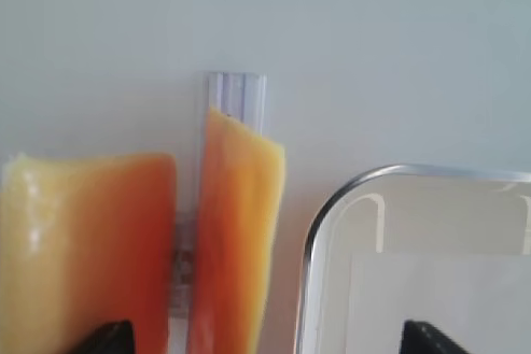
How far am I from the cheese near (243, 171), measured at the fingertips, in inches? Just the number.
1.6
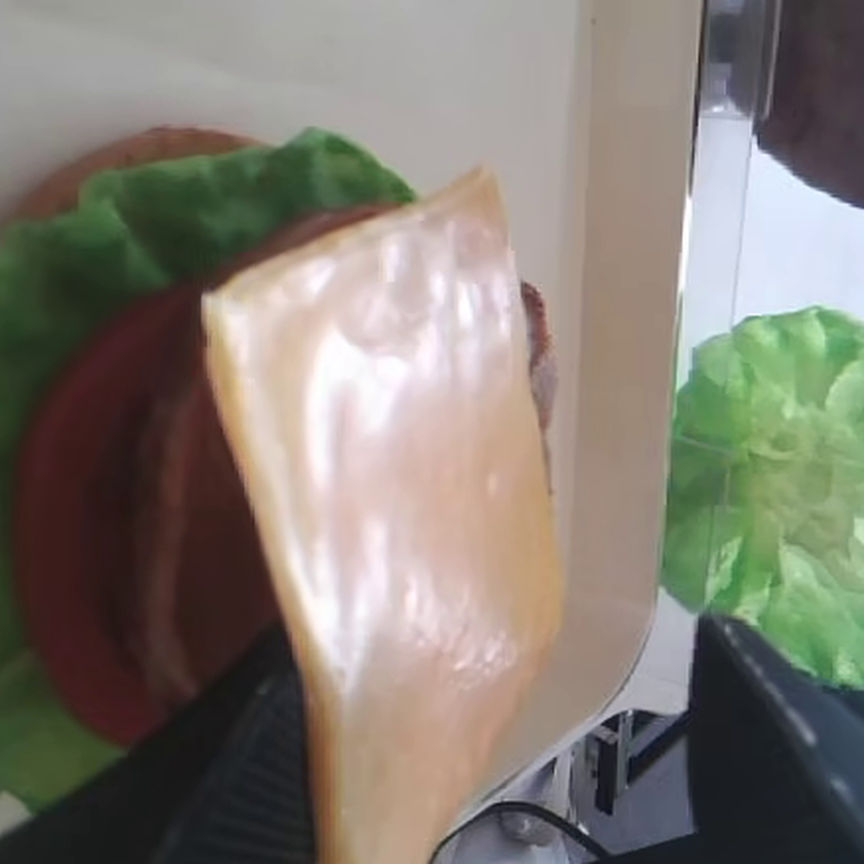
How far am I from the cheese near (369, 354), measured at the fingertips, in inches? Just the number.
1.6
